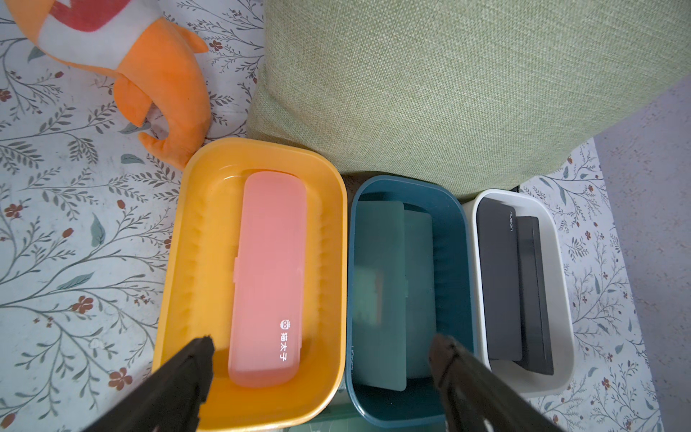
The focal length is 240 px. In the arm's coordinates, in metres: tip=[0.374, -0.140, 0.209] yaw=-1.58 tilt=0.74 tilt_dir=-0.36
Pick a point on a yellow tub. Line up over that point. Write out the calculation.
Yellow tub: pixel (198, 294)
Spot straight below the gripper: (279, 300)
Gap right in the picture: about -0.082 m
Gap up in the picture: about 0.007 m
Picture right, in the arm's axes = (cos(yaw), sin(yaw)) = (cos(-1.58), sin(-1.58)) = (-0.009, -1.000)
Picture up, in the arm's axes = (-sin(yaw), cos(yaw)) = (1.000, -0.009)
Move = gap right * picture right + gap up * picture up = -0.082 * (-0.009, -1.000) + 0.007 * (1.000, -0.009) = (0.008, 0.082) m
Goal = tip + move = (0.374, -0.140) + (0.008, 0.082) = (0.382, -0.058) m
Distance to move = sqrt(0.008^2 + 0.082^2) = 0.082 m
Lined up before moving (within 0.02 m)? 0.082 >= 0.02, so no
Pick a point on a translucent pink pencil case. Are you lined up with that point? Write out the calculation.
Translucent pink pencil case: pixel (270, 261)
Spot straight below the gripper: (279, 300)
Gap right in the picture: about -0.011 m
Gap up in the picture: about 0.039 m
Picture right, in the arm's axes = (cos(yaw), sin(yaw)) = (cos(-1.58), sin(-1.58)) = (-0.009, -1.000)
Picture up, in the arm's axes = (-sin(yaw), cos(yaw)) = (1.000, -0.009)
Move = gap right * picture right + gap up * picture up = -0.011 * (-0.009, -1.000) + 0.039 * (1.000, -0.009) = (0.039, 0.011) m
Goal = tip + move = (0.374, -0.140) + (0.039, 0.011) = (0.413, -0.129) m
Distance to move = sqrt(0.039^2 + 0.011^2) = 0.041 m
Lined up (within 0.02 m)? 0.041 >= 0.02, so no
